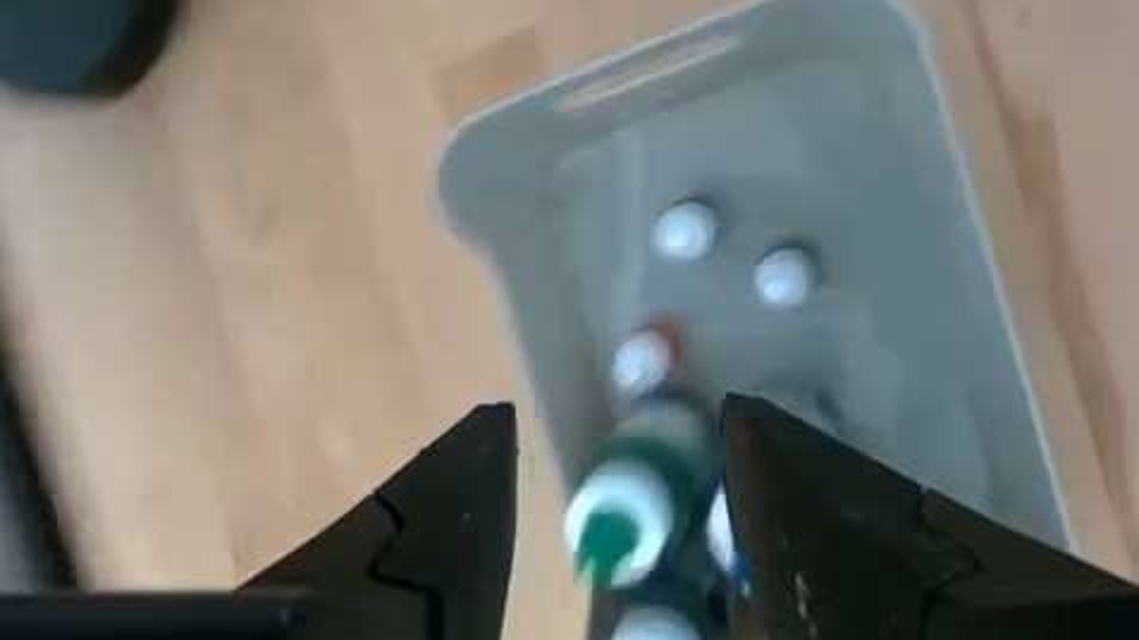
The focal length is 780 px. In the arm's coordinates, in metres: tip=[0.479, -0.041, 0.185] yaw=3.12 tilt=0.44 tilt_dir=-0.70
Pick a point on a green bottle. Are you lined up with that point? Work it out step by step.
Green bottle: pixel (612, 521)
Spot straight below the gripper: (746, 299)
Error right in the picture ≈ -0.023 m
Error up in the picture ≈ -0.050 m
Picture right, in the arm's axes = (cos(yaw), sin(yaw)) = (cos(3.12), sin(3.12)) = (-1.000, 0.022)
Picture up, in the arm's axes = (-sin(yaw), cos(yaw)) = (-0.022, -1.000)
Move = error right × picture right + error up × picture up = -0.023 × (-1.000, 0.022) + (-0.050) × (-0.022, -1.000) = (0.024, 0.049) m
New position = tip + move = (0.479, -0.041) + (0.024, 0.049) = (0.503, 0.008) m
Distance to move = √(0.024² + 0.049²) = 0.055 m
Lined up (within 0.02 m)? 0.055 ≥ 0.02, so no
